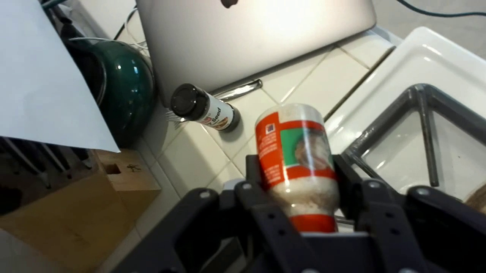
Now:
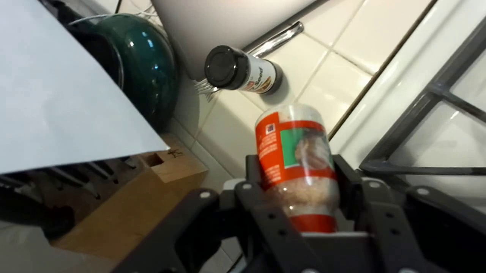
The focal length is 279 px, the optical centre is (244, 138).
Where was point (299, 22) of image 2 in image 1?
[259, 80]
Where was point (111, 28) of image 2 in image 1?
[105, 51]
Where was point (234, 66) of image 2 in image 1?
[194, 102]
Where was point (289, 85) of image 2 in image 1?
[243, 128]
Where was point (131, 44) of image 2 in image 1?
[119, 67]
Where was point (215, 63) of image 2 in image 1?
[181, 97]
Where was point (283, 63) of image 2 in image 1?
[241, 109]
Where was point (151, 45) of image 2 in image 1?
[136, 72]
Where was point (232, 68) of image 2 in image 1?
[193, 103]
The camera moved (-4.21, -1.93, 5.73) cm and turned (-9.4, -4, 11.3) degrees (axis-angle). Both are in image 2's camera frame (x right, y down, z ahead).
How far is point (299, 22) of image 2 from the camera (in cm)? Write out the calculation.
Match in image 1: (259, 80)
Lens distortion: small
With the camera's turn undone = (259, 80) rotated by (9.4, 4, -11.3) degrees = (263, 26)
Disparity in x = 263 - 299 = -36 px
Pixels from centre = 263 - 244 = 19 px
Depth = (focal length * move right - pixels from centre * move ahead) / disparity = (279 * (-4.21) - 19 * 5.73) / (-36) = (-1174.59 - 108.87) / (-36) = -1283.46 / (-36) = 35.7 cm
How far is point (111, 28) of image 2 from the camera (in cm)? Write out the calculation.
Match in image 1: (105, 51)
Lens distortion: small
With the camera's turn undone = (105, 51) rotated by (9.4, 4, -11.3) degrees = (102, 31)
Disparity in x = 102 - 111 = -9 px, too small to triangulate
Depth by eye ~ 43.9 cm
